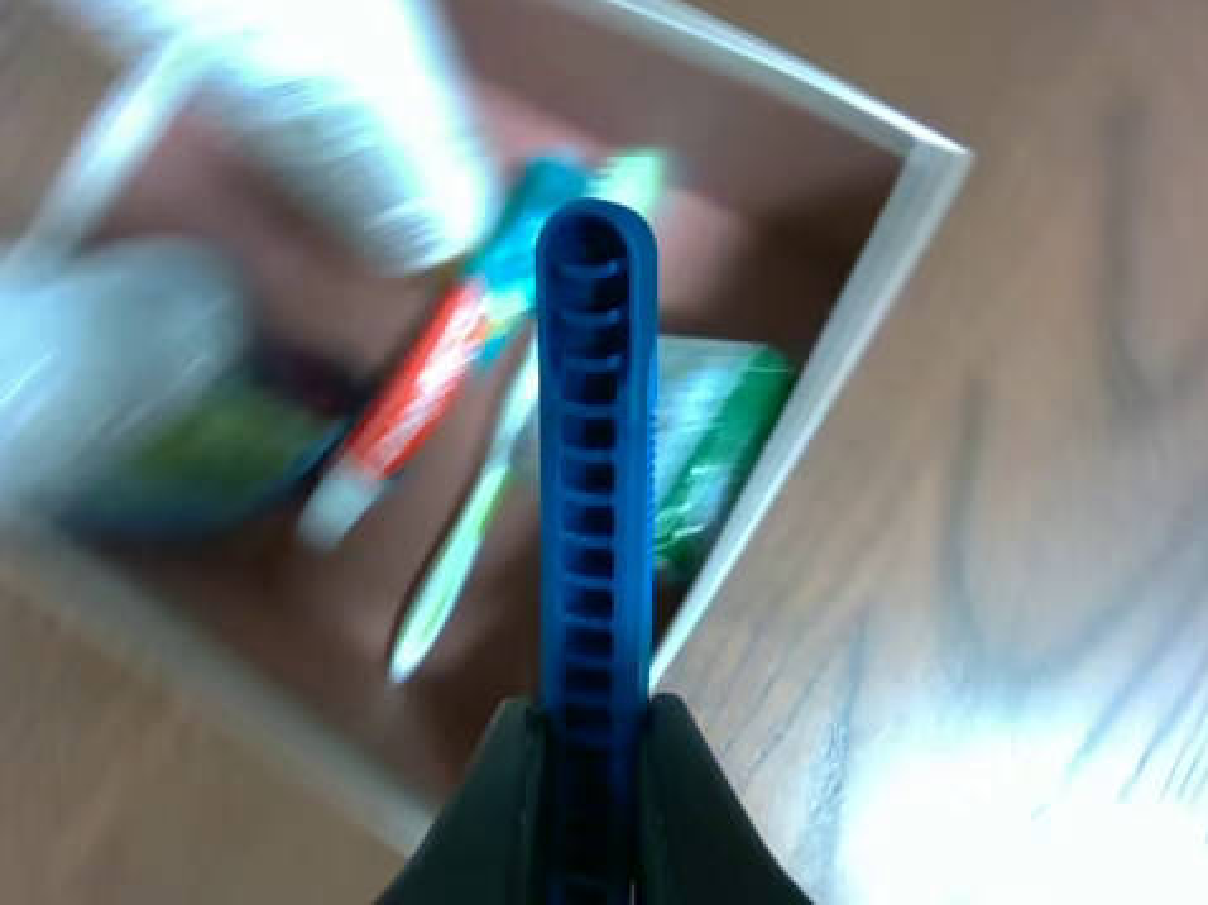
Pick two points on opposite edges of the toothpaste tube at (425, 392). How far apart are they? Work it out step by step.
Actual size ≈ 15.4 cm
Edge pixels: (322, 546), (577, 166)
Size in pixels = √((577 - 322)² + (546 - 166)²) = 458 px
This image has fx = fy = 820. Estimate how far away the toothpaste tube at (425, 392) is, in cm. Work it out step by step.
Distance from the camera = focal length × actual size / size in pixels = 820 × 15.4 / 458 = 27.6 cm
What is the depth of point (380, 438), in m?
0.269
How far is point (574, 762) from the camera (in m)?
0.084
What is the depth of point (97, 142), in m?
0.320
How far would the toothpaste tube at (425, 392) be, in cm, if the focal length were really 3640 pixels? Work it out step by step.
Distance from the camera = focal length × actual size / size in pixels = 3640 × 15.4 / 458 = 122.4 cm
